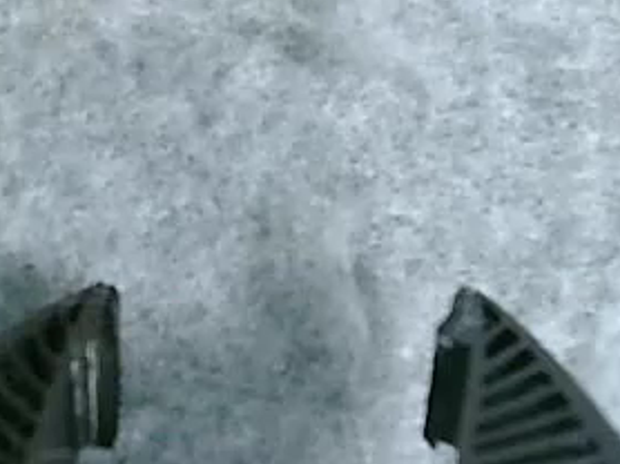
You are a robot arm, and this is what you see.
(1) is point <382, 255> closer than 8.3 centimetres to the camera
Solution: no
(2) What is the depth value of point <473, 282>?
Solution: around 14.7 centimetres
(3) Please tell me the depth of point <306, 90> as seen from the camera.
Solution: around 15.1 centimetres
(4) Which of these two is further from the camera: point <355, 326>, point <449, 407>?
Solution: point <355, 326>
(5) Estimate the distance from the camera to point <534, 250>.
Solution: around 14.9 centimetres
(6) Tell me the distance between point <306, 90> and point <268, 190>.
Solution: around 1.7 centimetres
(7) How far from the camera would you say point <268, 190> is?
Solution: around 14.6 centimetres
